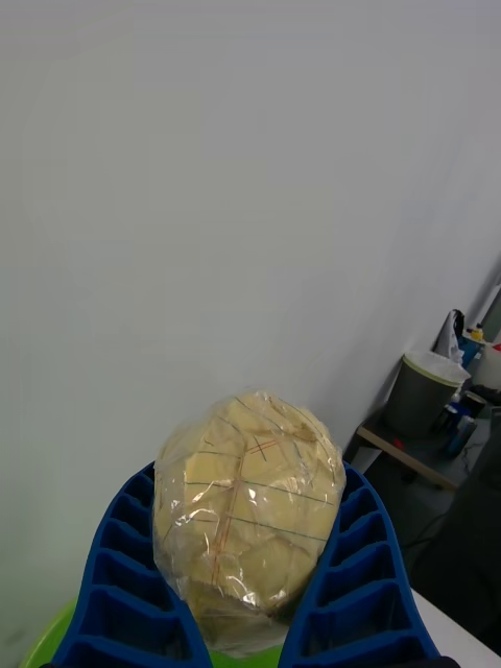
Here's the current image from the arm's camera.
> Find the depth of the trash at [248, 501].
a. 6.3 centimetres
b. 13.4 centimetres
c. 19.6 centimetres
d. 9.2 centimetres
d
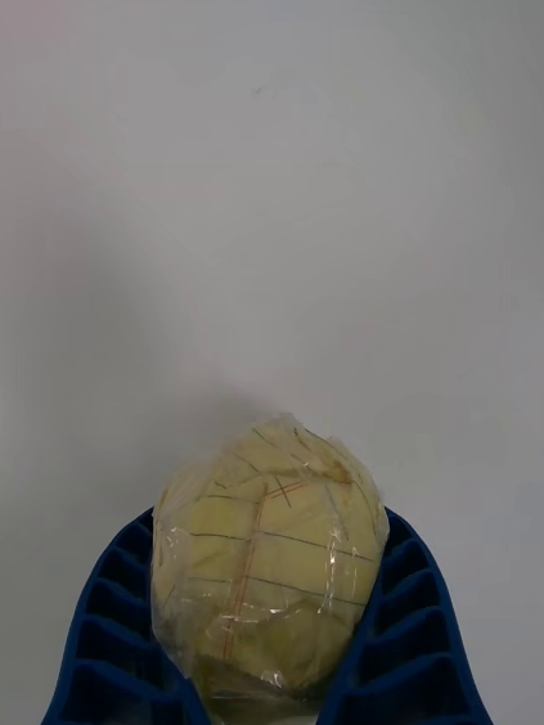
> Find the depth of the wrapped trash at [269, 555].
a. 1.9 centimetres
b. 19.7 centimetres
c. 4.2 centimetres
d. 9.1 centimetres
d
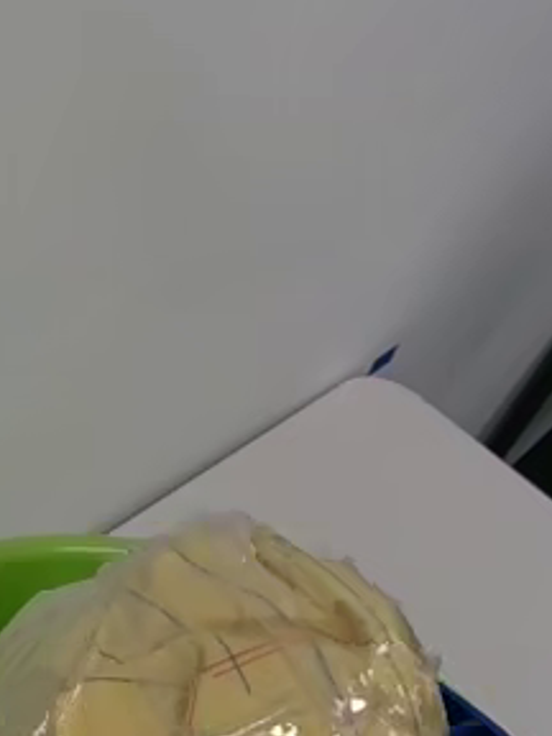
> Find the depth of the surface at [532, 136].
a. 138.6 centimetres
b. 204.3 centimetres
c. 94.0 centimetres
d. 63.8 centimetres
d
